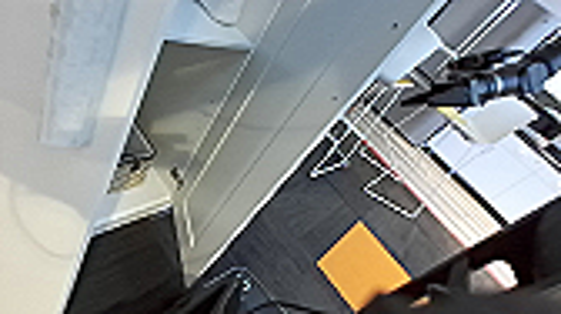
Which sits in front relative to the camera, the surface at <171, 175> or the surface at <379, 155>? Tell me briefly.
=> The surface at <171, 175> is closest.
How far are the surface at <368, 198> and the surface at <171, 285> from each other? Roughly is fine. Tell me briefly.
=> 1.6 meters
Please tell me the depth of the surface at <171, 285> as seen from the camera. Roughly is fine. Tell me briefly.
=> It's roughly 1.1 meters from the lens.
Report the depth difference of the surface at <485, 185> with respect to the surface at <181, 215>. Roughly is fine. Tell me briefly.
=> Something like 2.5 meters.
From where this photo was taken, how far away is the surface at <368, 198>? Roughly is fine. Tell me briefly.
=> The surface at <368, 198> sits about 2.3 meters away.
